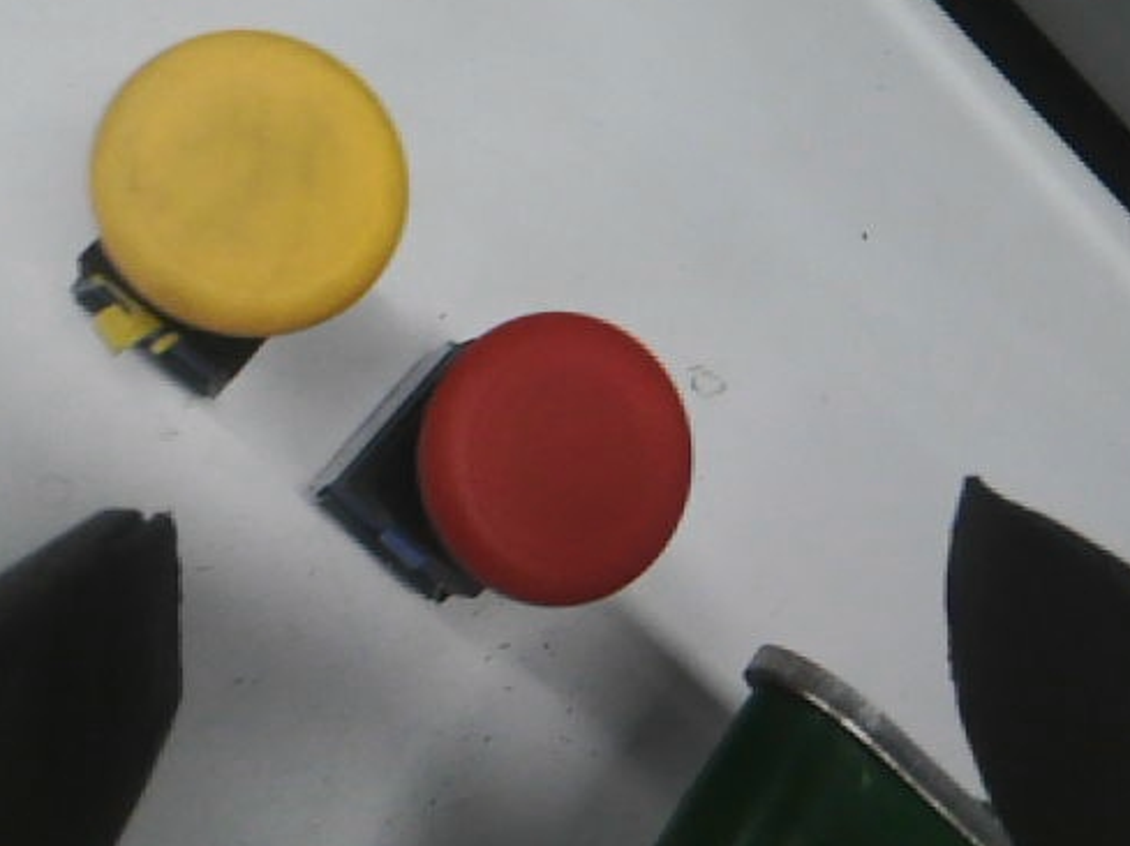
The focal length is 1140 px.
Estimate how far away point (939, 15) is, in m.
0.281
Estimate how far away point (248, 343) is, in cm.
17.7
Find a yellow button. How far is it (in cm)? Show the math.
Pixel: (250, 165)
Opposite edges: (93, 183), (405, 183)
Size in the image = 405 - 93 = 312 px
Physical size ≈ 3.7 cm
Distance = focal length × physical size / size in the image = 1140 × 3.7 / 312 = 13.5 cm
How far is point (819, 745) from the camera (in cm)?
16.3
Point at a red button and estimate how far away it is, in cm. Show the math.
Pixel: (553, 451)
Opposite edges: (554, 313), (554, 604)
Size in the image = 604 - 313 = 291 px
Physical size ≈ 3.8 cm
Distance = focal length × physical size / size in the image = 1140 × 3.8 / 291 = 14.9 cm
